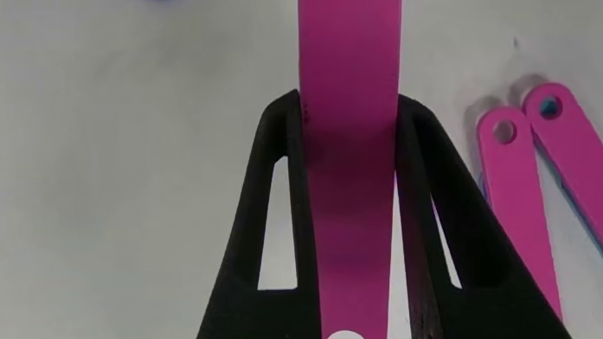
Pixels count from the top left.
Q: distance between the surface at x=108, y=335 and the pink bar at x=349, y=2? Report lengths in cm.
16.8 cm
distance from camera to the pink bar at x=349, y=2? Report lengths in cm.
10.7 cm
Distance of the surface at x=108, y=335 from camera < 11 cm?
no
distance the surface at x=166, y=27 and the surface at x=487, y=147
Report lengths in cm.
12.7 cm
What depth would a depth sensor at the camera report for the surface at x=357, y=86? Report lengths in cm.
11.4 cm
From the camera, how far is the surface at x=487, y=147? Report lengths in cm.
20.7 cm
